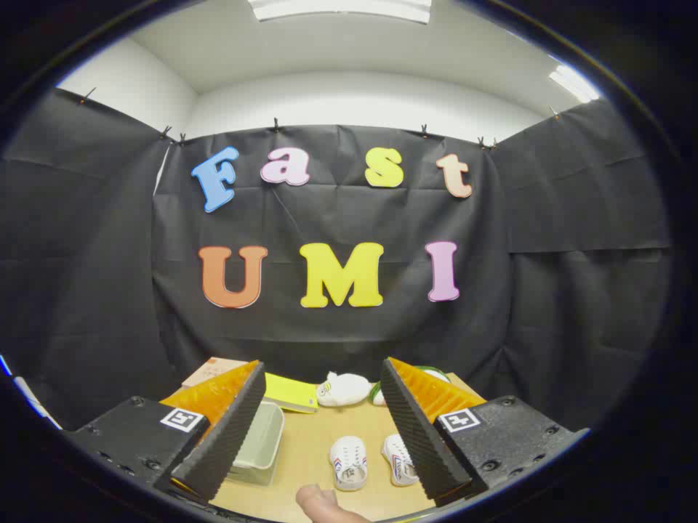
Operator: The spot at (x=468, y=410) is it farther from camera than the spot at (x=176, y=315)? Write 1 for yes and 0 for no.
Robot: 0
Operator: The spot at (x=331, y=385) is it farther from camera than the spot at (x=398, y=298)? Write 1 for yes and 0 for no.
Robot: 0
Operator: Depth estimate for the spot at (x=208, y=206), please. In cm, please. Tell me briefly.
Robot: Close to 91.1 centimetres.
